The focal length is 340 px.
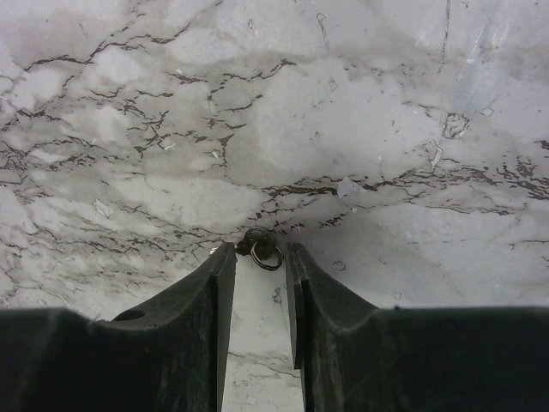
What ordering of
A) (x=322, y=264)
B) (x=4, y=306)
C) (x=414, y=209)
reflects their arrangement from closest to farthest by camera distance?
1. (x=414, y=209)
2. (x=322, y=264)
3. (x=4, y=306)

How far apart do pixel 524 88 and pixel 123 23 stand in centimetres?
14.5

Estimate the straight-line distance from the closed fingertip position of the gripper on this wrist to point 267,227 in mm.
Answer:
10

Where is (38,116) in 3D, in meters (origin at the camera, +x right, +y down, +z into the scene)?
(-0.113, -0.043, 0.159)

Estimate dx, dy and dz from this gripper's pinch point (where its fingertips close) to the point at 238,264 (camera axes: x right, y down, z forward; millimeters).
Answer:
(-12, 9, 15)

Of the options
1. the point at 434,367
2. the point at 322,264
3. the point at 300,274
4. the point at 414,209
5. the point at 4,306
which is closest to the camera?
the point at 434,367

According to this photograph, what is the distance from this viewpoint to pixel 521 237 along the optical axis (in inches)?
4.92

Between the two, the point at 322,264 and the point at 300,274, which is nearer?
the point at 300,274

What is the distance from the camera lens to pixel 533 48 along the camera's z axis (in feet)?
0.33

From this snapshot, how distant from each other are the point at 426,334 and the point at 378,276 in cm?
12.0

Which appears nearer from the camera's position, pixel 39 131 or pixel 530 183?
pixel 530 183

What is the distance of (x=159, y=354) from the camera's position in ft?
0.15

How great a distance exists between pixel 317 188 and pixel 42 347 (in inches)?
4.53

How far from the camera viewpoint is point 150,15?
4.99 inches

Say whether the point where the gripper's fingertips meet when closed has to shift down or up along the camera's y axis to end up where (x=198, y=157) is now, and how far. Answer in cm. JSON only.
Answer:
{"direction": "up", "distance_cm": 4.0}

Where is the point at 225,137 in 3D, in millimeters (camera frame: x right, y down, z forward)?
(-21, -29, 139)

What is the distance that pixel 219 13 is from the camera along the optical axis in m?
0.12

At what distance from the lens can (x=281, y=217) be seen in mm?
147

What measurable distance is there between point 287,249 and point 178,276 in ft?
0.22

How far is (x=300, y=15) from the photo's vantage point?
4.49 inches

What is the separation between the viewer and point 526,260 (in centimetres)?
12.8

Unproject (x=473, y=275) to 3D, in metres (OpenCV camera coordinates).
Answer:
(0.080, 0.027, 0.136)

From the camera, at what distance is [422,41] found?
10.8 centimetres

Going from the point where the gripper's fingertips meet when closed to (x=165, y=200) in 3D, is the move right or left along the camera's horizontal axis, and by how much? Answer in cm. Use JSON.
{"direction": "left", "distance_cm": 4.5}

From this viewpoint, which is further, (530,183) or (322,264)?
(322,264)

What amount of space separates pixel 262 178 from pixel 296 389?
0.13 meters

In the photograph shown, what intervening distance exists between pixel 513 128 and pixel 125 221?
0.17 metres
